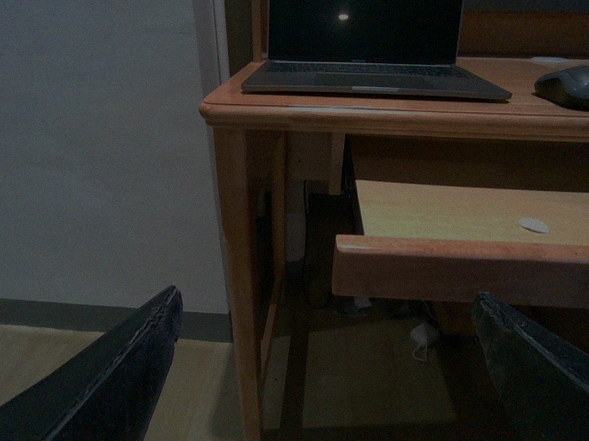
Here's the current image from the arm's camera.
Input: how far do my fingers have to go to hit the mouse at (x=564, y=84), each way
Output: 28.1 cm right / 0.5 cm up / 33.6 cm forward
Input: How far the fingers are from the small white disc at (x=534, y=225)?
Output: approximately 31.3 cm
